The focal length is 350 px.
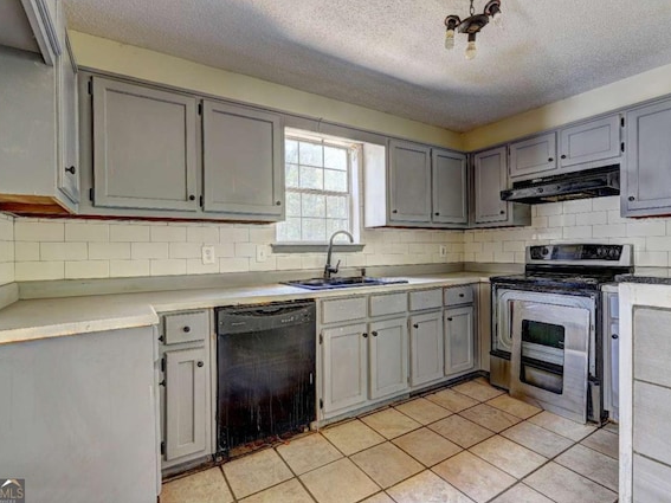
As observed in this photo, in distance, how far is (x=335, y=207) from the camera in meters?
3.23

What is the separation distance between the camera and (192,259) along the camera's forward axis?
2411 millimetres

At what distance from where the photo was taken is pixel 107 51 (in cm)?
206

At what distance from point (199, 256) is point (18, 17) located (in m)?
1.54

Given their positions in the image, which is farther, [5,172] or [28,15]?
[5,172]

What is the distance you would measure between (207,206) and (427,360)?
2053mm

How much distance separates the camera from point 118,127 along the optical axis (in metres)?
1.95

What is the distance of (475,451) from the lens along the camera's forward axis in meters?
2.07

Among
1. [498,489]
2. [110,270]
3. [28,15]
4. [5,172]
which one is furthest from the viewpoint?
[110,270]

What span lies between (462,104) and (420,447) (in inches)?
108

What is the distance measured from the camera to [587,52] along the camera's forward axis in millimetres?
2326

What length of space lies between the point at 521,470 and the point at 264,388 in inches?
57.8

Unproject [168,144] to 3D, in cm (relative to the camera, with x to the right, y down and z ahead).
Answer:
(-101, -64, 209)

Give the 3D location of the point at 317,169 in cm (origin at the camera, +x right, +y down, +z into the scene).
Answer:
(-16, -72, 310)

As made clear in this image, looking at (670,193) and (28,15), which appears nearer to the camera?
(28,15)

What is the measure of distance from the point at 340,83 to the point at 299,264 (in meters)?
1.45

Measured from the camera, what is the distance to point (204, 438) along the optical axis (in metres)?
1.89

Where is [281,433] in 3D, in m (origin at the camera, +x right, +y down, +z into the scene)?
(-0.34, 1.13, 2.16)

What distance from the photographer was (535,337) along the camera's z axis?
2754 millimetres

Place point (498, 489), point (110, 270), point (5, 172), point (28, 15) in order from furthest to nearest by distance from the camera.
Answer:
point (110, 270) > point (498, 489) > point (5, 172) > point (28, 15)

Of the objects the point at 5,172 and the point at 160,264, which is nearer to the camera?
the point at 5,172

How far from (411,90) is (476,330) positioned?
2149mm

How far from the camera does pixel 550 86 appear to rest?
2.81 m
